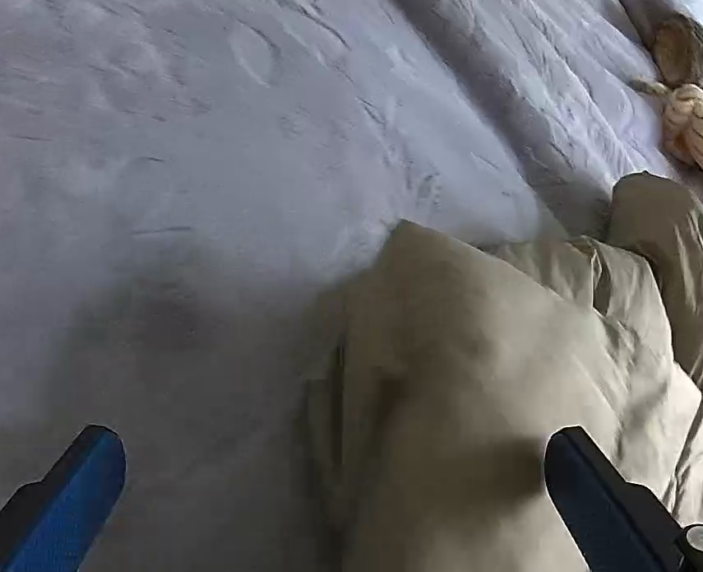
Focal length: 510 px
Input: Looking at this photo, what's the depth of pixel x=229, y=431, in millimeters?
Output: 127 mm
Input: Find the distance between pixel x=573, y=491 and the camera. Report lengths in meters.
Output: 0.096 m
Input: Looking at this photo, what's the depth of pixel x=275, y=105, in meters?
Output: 0.163 m
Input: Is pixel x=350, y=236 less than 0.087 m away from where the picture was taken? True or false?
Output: False
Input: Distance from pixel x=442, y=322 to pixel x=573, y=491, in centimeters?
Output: 5.3 cm
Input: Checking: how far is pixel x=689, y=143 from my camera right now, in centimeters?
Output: 39.1 cm
